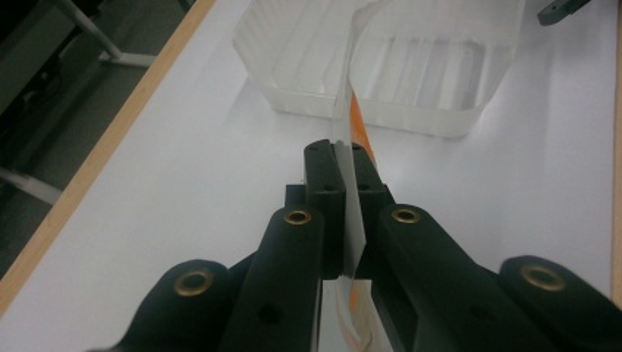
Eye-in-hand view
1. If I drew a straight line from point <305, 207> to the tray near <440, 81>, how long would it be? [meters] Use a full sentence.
Measured in 3D, the distance from point <305, 207> to the tray near <440, 81> is 0.30 meters.
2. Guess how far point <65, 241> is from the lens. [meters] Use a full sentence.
Point <65, 241> sits 0.36 meters from the camera.
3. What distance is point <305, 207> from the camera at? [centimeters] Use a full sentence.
Point <305, 207> has a depth from the camera of 8 centimeters.
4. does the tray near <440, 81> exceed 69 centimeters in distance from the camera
No.
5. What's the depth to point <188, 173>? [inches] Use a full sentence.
Relative to the camera, point <188, 173> sits at a depth of 14 inches.
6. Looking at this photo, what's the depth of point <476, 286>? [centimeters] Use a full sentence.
In camera coordinates, point <476, 286> has a depth of 6 centimeters.
